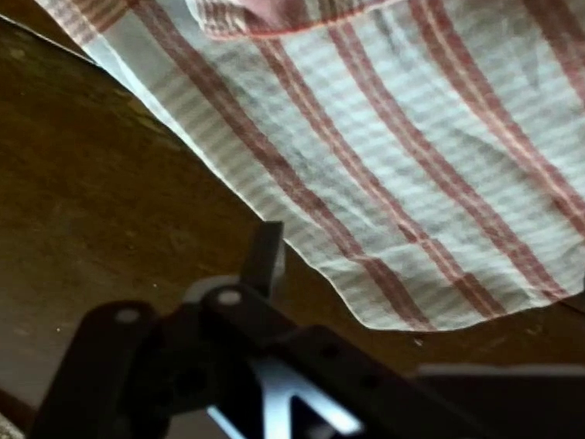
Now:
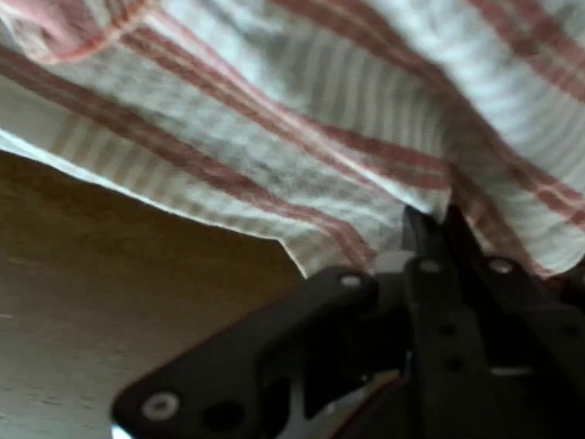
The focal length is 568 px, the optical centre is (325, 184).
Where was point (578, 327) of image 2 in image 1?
on the gripper
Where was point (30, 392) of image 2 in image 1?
hidden
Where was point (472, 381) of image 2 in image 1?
on the gripper
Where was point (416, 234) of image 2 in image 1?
moved
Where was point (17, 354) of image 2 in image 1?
hidden
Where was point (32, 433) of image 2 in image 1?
hidden
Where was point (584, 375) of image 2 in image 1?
on the gripper
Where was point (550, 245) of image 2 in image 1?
out of view
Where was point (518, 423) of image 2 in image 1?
on the gripper
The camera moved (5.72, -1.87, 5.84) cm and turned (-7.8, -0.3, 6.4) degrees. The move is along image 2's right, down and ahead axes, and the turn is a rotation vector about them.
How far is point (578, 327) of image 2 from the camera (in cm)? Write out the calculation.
Same point in image 1: it moves with the camera, so can't triangulate
Depth by eye ≈ 9.8 cm
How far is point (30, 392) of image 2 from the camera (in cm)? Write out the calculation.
Same point in image 1: hidden, so can't triangulate
Depth by eye ≈ 25.3 cm
